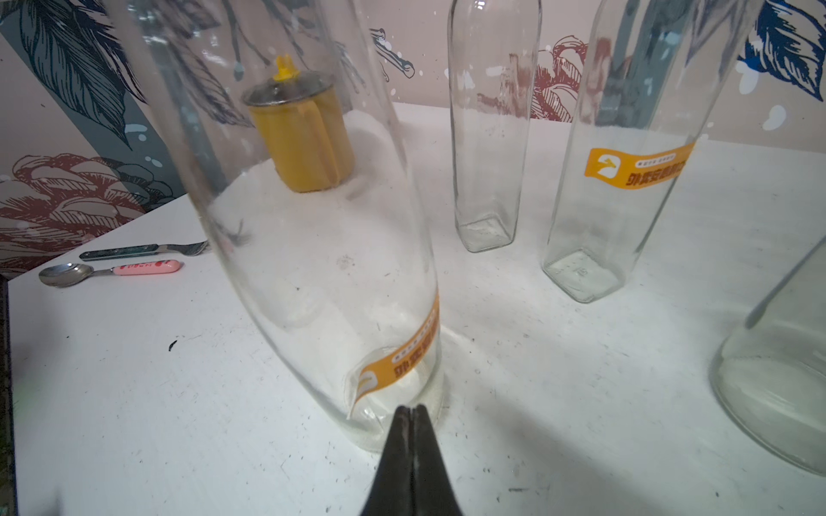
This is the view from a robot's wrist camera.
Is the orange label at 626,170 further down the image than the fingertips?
no

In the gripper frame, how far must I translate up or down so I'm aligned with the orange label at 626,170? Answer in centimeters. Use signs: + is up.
5.4

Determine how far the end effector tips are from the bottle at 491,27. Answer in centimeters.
21.7

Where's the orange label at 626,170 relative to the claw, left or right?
right

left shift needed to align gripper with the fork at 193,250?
yes

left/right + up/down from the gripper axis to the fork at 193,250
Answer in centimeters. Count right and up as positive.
[-28.2, -7.3]

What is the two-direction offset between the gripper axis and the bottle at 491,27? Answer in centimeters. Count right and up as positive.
[5.1, 12.7]

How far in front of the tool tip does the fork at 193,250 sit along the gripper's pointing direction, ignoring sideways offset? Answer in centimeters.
27.0

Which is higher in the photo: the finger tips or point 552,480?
the finger tips

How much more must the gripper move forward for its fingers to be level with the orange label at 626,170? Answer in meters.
0.108

